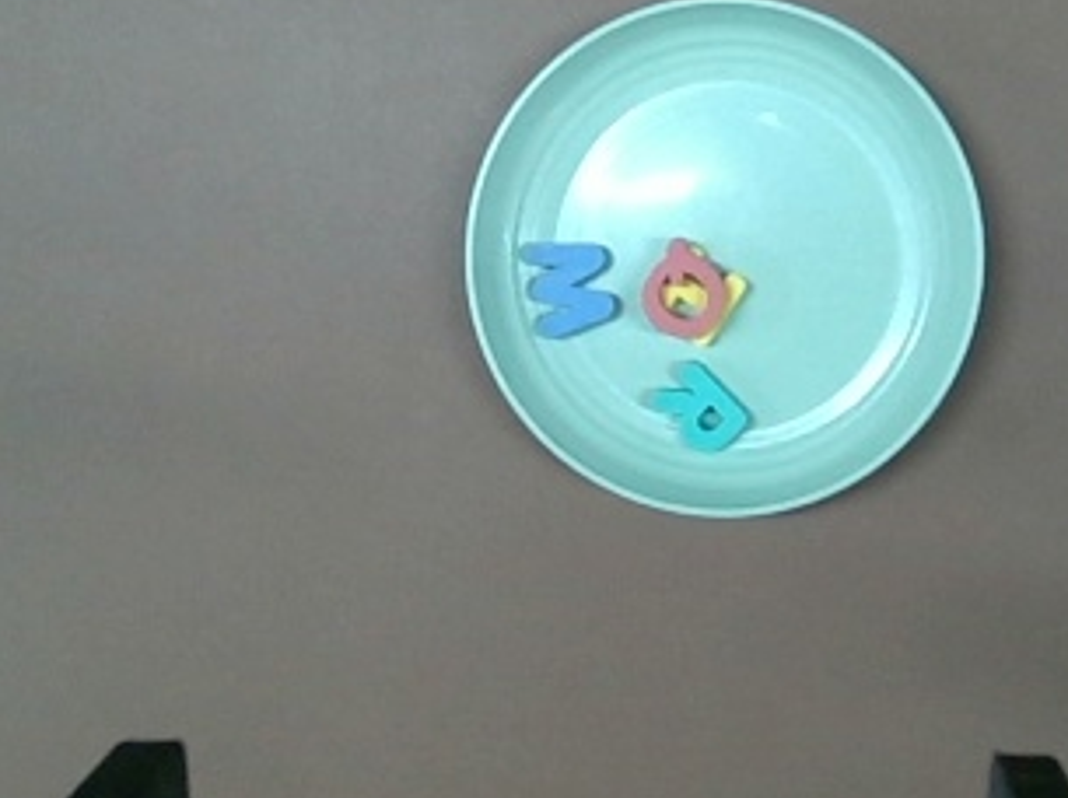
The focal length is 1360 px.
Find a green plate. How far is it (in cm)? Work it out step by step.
Location: (740, 127)
Opposite edges: (467, 257), (982, 257)
Size in pixels = 982 − 467 = 515 px
Physical size ≈ 19.9 cm
Depth = focal length × physical size ÷ size in pixels = 1360 × 19.9 ÷ 515 = 52.6 cm
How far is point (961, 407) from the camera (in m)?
0.54
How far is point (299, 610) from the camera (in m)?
0.57
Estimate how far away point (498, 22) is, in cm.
55.4
